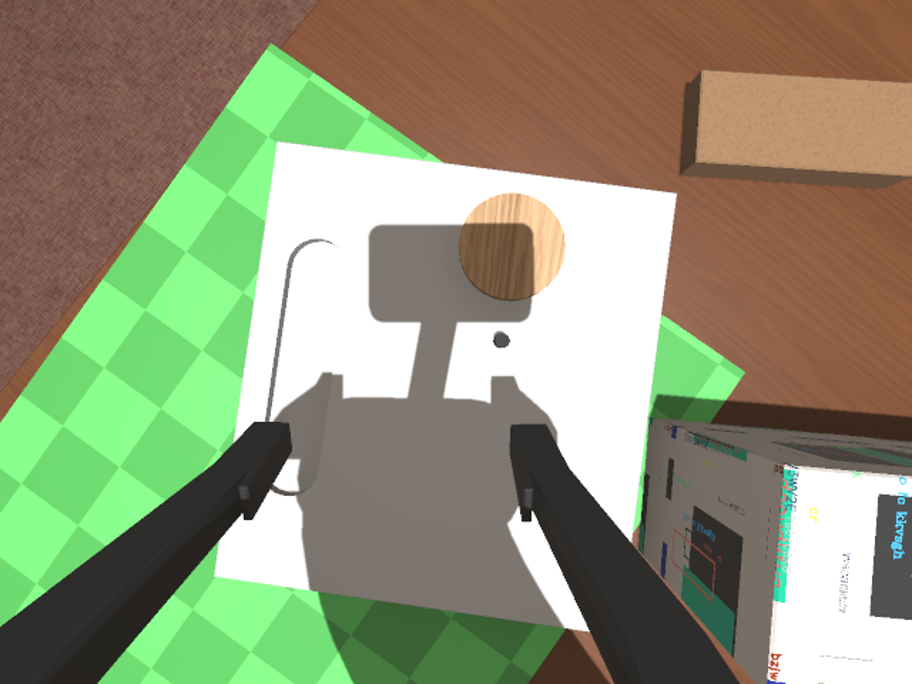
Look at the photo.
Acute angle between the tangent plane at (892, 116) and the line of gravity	90°
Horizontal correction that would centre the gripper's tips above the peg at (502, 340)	47 mm
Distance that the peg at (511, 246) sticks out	8 mm
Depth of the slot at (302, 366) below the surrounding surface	6 mm
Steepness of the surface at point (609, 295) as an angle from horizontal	0°
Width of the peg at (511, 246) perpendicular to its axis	49 mm
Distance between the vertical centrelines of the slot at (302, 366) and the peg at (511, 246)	112 mm
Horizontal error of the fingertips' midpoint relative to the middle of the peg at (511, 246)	84 mm
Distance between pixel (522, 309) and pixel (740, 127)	129 mm
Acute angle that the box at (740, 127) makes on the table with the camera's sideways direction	4°
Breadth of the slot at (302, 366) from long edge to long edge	28 mm
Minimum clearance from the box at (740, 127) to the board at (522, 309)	13 mm
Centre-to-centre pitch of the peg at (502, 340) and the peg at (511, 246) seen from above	43 mm
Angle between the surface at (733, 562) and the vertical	0°
